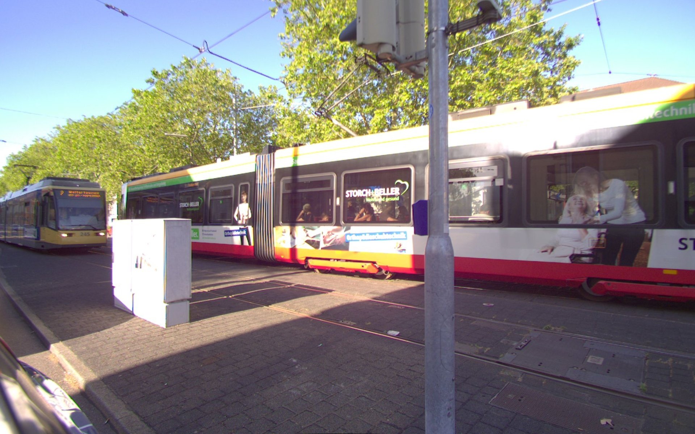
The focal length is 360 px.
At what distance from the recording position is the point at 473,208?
30.1 ft

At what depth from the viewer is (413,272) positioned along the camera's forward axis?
299 inches

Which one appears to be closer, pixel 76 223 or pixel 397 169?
pixel 397 169

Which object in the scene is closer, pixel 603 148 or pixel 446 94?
pixel 446 94

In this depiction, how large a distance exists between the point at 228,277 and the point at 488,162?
8299 mm

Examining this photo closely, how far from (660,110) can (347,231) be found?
5.79 meters

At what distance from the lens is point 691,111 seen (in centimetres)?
510

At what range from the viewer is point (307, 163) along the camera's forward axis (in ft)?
30.2

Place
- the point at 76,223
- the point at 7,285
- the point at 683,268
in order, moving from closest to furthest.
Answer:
the point at 683,268
the point at 7,285
the point at 76,223

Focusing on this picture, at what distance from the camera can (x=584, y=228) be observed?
5.76 meters

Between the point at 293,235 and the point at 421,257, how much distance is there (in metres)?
3.50

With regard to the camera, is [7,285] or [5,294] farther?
[7,285]

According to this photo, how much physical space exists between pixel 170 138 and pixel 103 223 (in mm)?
14323

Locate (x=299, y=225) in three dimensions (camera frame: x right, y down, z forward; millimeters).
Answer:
(-1106, 235, 9411)

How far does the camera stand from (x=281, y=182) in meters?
9.86

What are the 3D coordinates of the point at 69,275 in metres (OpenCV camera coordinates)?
(-7.22, 1.54, 9.55)

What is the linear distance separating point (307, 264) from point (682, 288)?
7017 millimetres

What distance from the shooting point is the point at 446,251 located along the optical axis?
23.1ft

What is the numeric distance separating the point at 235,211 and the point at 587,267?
12595 millimetres

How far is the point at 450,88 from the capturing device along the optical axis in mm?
1962

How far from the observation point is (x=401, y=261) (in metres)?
7.61

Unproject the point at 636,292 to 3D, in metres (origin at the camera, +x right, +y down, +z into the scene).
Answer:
(4.56, 1.16, 5.59)

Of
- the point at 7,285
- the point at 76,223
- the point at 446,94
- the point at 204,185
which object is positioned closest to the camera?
the point at 446,94
